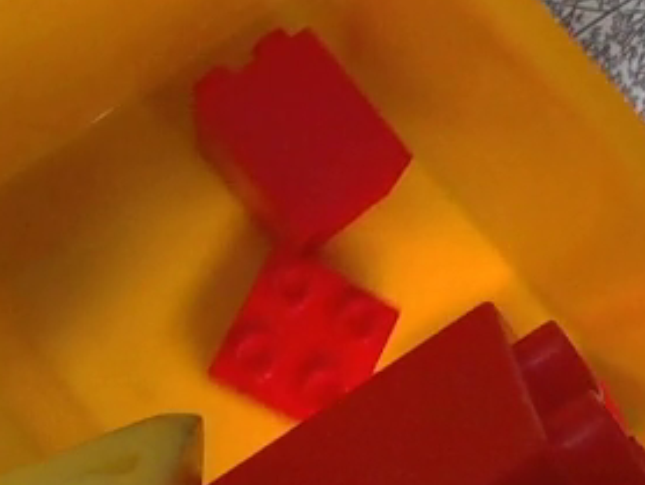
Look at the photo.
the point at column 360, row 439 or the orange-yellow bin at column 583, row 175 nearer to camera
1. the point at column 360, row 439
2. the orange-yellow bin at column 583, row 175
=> 1
